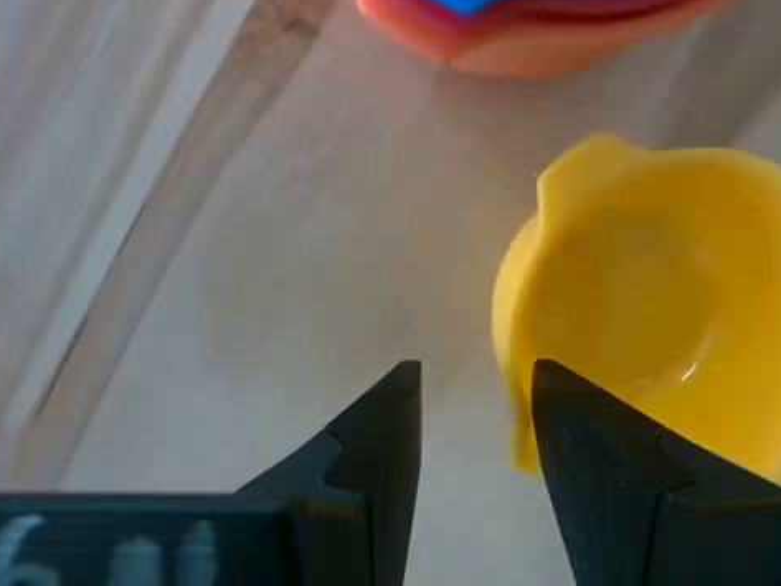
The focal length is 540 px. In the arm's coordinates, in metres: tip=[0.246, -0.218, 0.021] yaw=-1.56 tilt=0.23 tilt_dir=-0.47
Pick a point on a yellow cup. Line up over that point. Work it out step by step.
Yellow cup: pixel (679, 306)
Going straight down, the gripper lands at: (460, 348)
Error right in the picture ≈ 0.056 m
Error up in the picture ≈ 0.011 m
Picture right, in the arm's axes = (cos(yaw), sin(yaw)) = (cos(-1.56), sin(-1.56)) = (0.011, -1.000)
Picture up, in the arm's axes = (-sin(yaw), cos(yaw)) = (1.000, 0.011)
Move = error right × picture right + error up × picture up = 0.056 × (0.011, -1.000) + 0.011 × (1.000, 0.011) = (0.012, -0.056) m
Target = tip + move = (0.246, -0.218) + (0.012, -0.056) = (0.258, -0.274) m
Length of the move = √(0.012² + (-0.056)²) = 0.057 m
Lined up before moving (within 0.02 m)? 0.057 ≥ 0.02, so no
